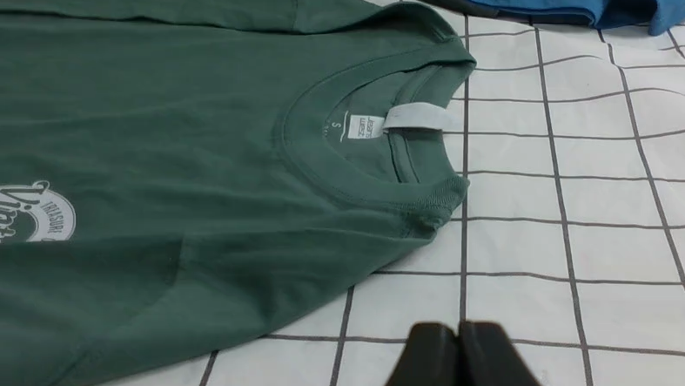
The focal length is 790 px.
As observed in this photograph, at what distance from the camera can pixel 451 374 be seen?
0.10 meters

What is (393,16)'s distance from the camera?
1.785 ft

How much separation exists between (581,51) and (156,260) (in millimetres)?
308

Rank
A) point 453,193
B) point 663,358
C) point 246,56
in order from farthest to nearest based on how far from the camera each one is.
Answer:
point 246,56 > point 453,193 > point 663,358

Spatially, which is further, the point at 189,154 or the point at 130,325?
the point at 189,154

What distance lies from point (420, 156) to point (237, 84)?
0.14 m

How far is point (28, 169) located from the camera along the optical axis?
0.42m

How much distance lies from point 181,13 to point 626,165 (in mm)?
333

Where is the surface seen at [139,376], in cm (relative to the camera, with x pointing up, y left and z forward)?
(-6.9, 7.5, 30.9)

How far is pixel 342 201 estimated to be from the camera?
0.39 metres

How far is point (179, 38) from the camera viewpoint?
54.3cm

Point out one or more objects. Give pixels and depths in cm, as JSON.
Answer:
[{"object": "collar", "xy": [381, 144], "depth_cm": 42.8}]

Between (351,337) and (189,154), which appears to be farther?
(189,154)

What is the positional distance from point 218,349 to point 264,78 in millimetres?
225

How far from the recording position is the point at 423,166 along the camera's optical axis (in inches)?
16.06

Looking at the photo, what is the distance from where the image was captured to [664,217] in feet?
1.20

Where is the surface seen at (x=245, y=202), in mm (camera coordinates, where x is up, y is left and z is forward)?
(-5, 47, 391)

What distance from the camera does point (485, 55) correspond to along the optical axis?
1.672 feet
